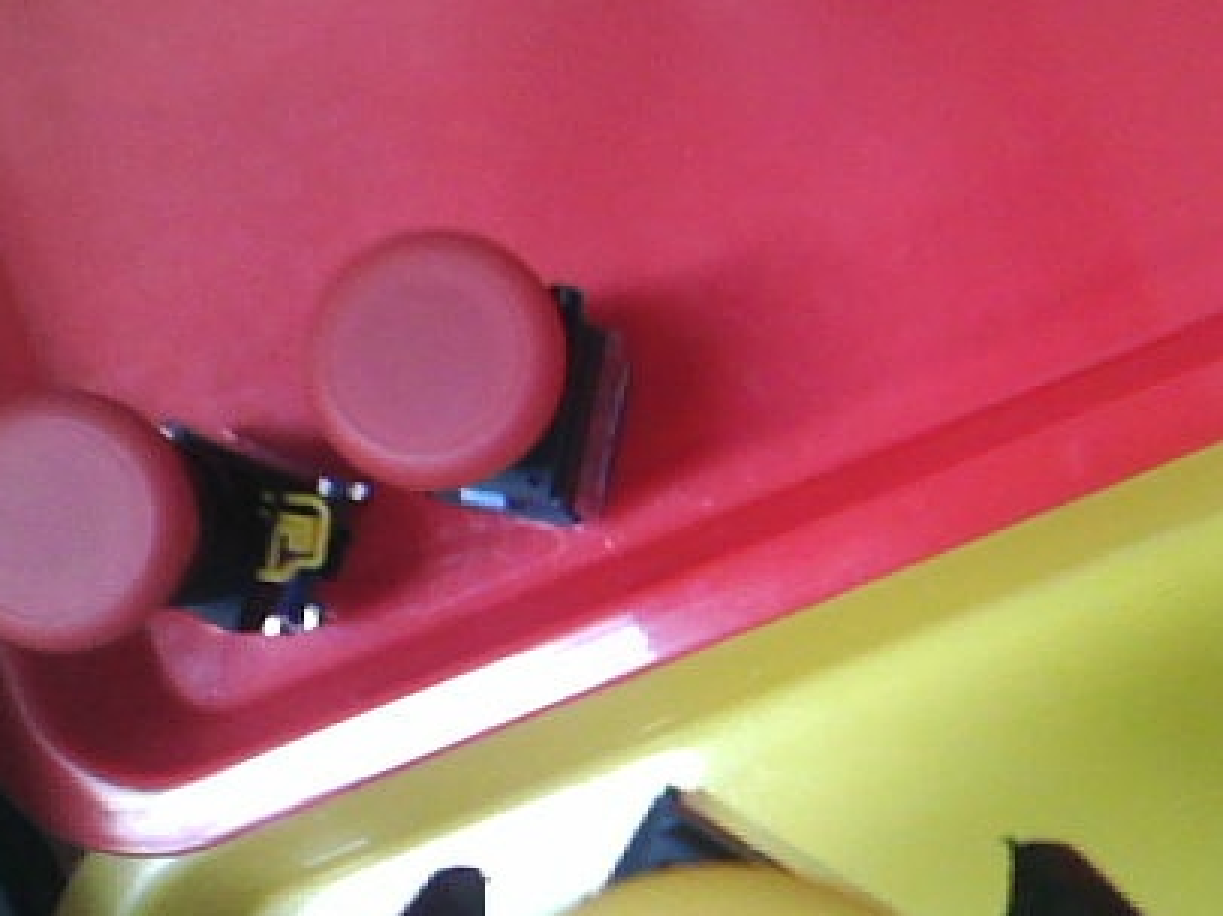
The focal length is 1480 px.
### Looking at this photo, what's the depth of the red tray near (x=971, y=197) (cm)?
28.6 centimetres

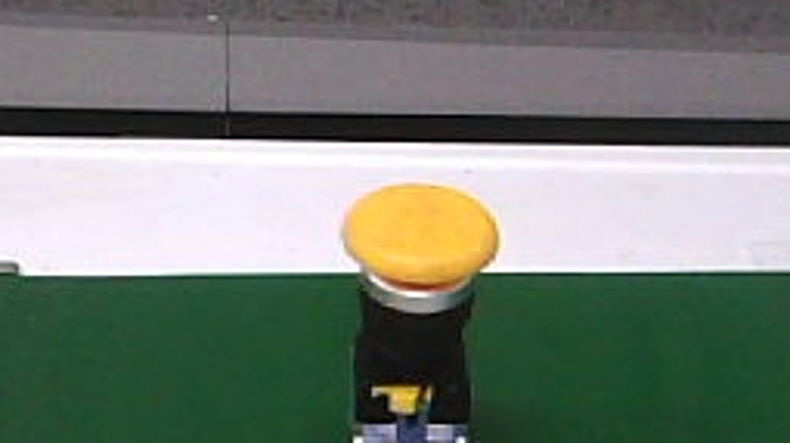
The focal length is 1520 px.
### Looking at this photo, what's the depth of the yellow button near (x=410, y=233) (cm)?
36.2 centimetres

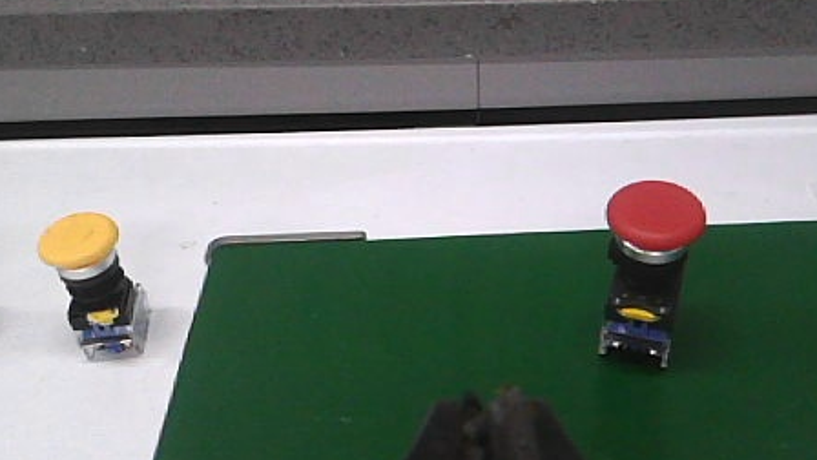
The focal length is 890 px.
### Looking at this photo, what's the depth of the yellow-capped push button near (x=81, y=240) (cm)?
44.5 centimetres

